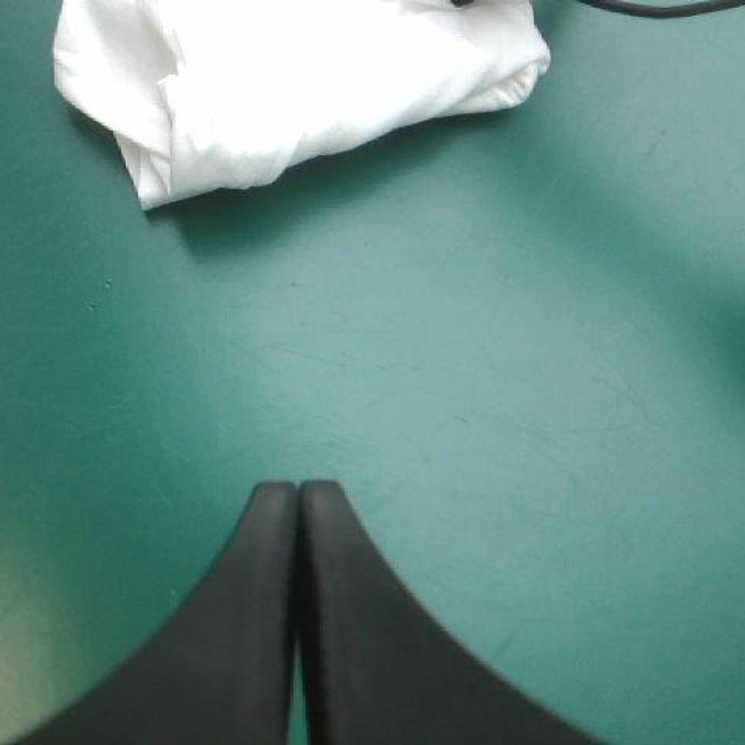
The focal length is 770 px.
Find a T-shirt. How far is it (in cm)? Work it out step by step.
Position in the image: (286, 87)
Opposite edges: (73, 105), (516, 105)
Apparent size = 516 - 73 = 443 px
Physical size: about 21.7 cm
Depth = focal length * physical size / apparent size = 770 * 21.7 / 443 = 37.7 cm
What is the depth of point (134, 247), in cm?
37.3
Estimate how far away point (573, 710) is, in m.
0.32
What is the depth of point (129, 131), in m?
0.36
